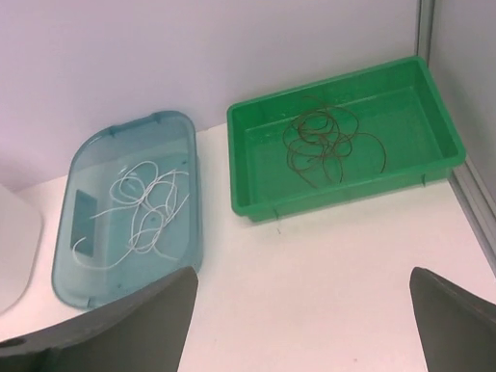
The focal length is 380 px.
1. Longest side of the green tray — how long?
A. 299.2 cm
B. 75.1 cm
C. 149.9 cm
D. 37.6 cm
D.
